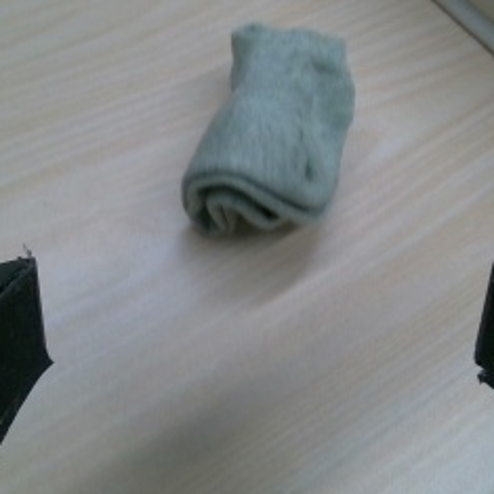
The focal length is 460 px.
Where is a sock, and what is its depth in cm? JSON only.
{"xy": [276, 131], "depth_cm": 15.4}
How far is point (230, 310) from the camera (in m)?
0.167
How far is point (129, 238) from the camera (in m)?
0.176
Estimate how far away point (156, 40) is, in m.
0.225
